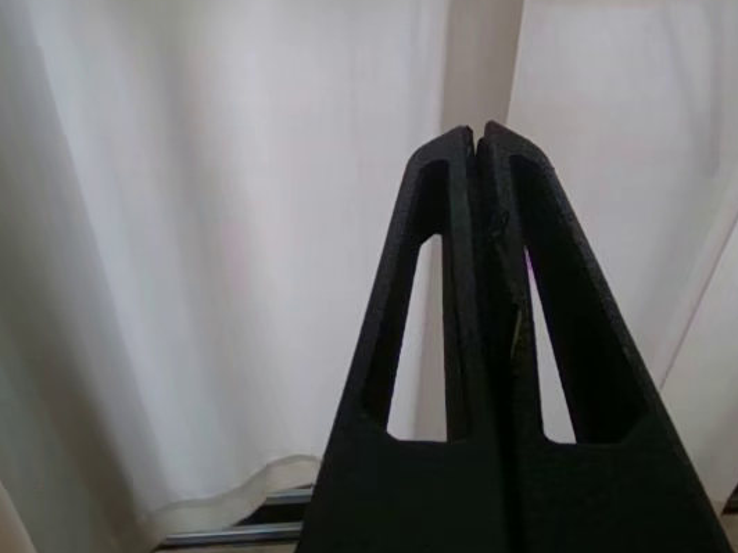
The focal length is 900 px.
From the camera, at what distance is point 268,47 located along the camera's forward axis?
20.72 inches

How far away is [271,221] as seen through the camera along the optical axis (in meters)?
0.64

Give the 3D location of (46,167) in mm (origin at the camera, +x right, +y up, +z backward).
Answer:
(-204, 70, -574)

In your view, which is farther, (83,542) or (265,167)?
(83,542)

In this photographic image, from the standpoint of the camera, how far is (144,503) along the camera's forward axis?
34.94 inches

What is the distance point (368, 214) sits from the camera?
0.63 metres

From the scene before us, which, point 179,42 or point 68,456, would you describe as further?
point 68,456

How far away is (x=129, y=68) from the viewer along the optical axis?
532mm

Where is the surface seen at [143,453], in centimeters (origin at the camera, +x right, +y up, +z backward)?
(-20.1, -15.7, -83.2)

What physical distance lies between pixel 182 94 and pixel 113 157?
71 mm

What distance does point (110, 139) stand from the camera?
0.57 m

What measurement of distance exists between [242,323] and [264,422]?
0.474 feet

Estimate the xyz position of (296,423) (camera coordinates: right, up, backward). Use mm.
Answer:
(-66, -133, -841)

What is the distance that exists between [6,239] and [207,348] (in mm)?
196

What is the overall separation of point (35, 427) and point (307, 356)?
0.724ft

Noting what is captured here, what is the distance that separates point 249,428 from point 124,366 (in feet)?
0.50

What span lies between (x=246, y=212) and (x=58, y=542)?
0.38 metres

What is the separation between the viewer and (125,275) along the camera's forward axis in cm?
66.7

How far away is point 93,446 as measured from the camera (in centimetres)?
78.9

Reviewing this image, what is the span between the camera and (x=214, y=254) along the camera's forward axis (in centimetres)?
65.9
